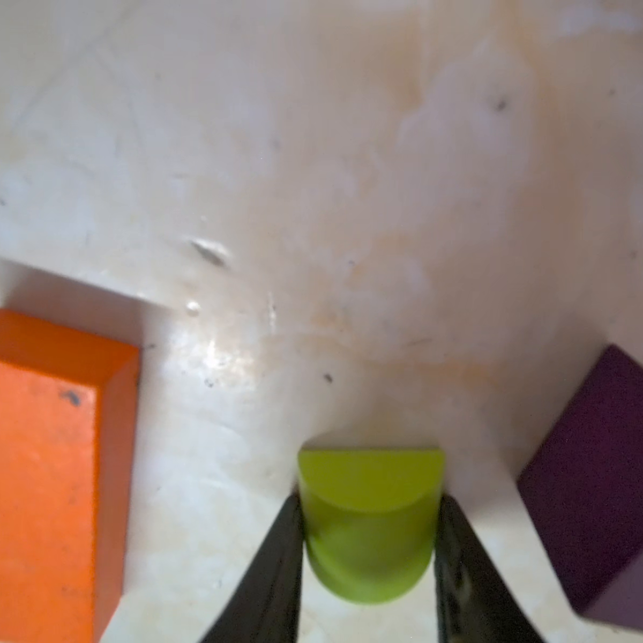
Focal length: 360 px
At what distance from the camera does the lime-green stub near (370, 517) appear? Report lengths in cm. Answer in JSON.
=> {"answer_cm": 8.0}
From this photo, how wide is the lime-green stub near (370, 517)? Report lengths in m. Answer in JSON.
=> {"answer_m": 0.032}
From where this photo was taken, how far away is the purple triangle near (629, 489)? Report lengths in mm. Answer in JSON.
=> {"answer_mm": 67}
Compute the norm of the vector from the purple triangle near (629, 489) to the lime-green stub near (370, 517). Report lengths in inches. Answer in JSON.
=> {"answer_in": 2.0}
